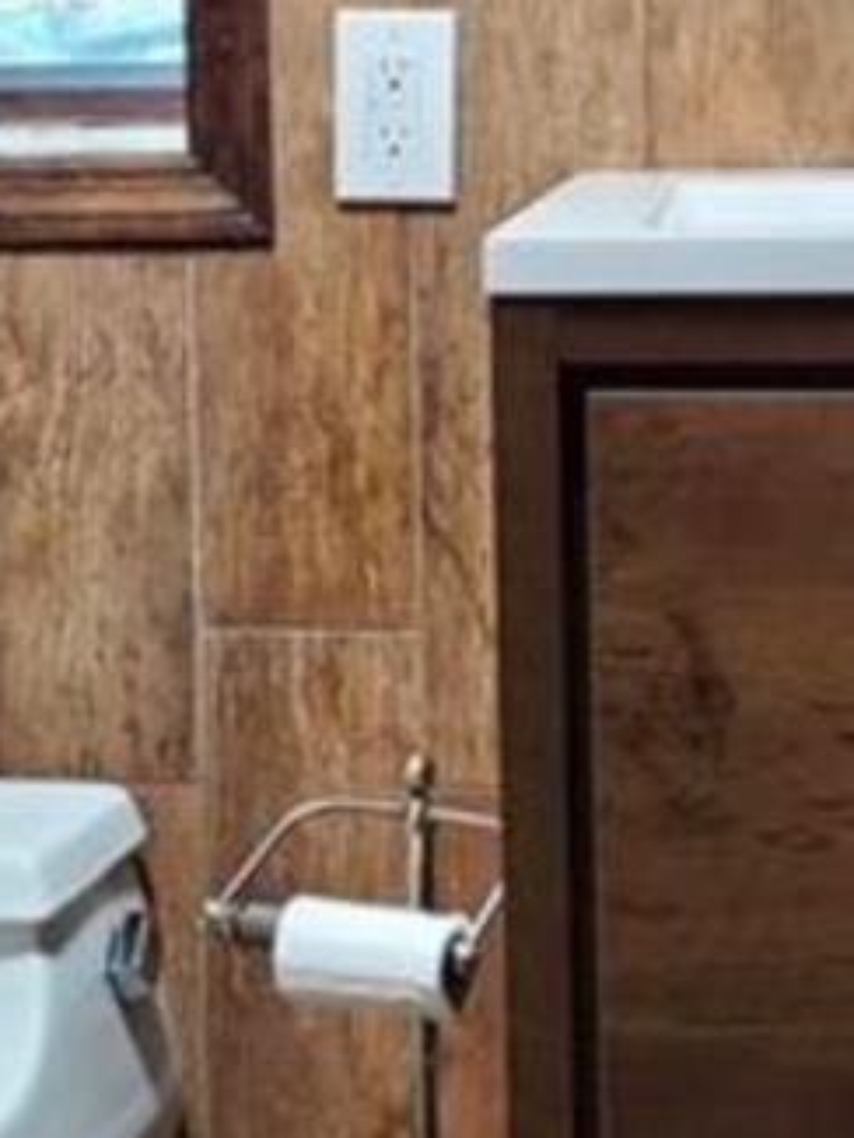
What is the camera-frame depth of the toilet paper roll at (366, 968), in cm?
165.6
